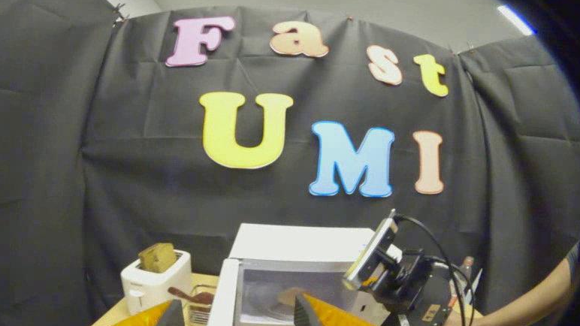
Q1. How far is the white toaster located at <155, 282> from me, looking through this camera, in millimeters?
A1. 419mm

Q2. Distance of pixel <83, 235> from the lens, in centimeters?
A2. 65.4cm

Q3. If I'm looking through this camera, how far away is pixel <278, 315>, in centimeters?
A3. 51.4cm

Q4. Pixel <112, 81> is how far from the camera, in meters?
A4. 0.732m

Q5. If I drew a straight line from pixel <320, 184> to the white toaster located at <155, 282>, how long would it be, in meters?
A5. 0.663m

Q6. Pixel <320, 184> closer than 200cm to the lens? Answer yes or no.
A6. yes

